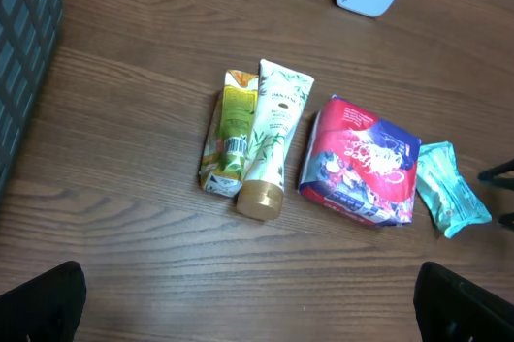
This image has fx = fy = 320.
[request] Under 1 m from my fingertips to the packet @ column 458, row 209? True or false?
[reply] True.
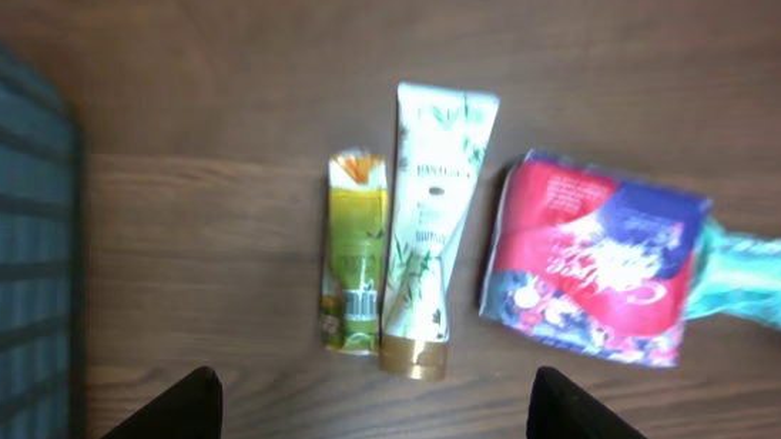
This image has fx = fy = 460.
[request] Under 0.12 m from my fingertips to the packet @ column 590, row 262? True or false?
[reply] False.
